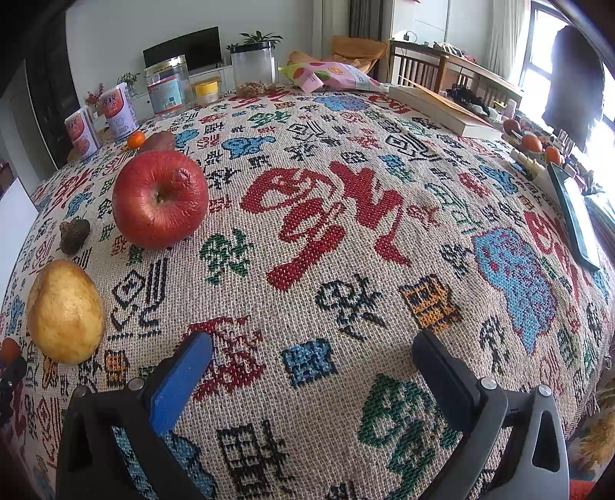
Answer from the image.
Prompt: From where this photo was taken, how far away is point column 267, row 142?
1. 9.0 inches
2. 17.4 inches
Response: 1

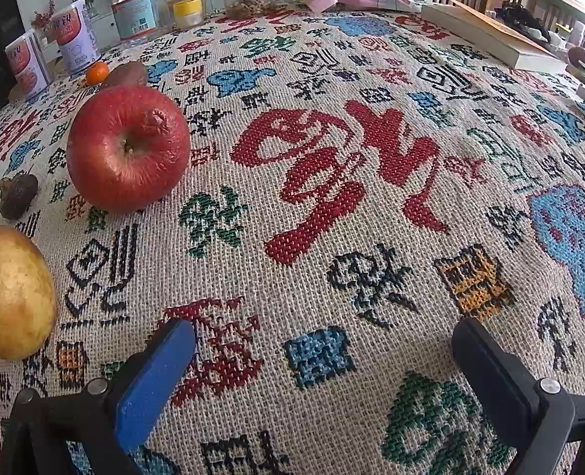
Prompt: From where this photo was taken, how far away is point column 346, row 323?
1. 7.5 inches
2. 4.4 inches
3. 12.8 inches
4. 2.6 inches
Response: 2

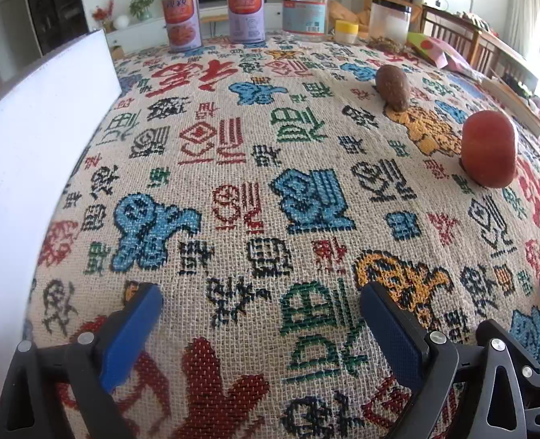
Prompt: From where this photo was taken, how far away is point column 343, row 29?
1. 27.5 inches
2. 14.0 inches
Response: 2

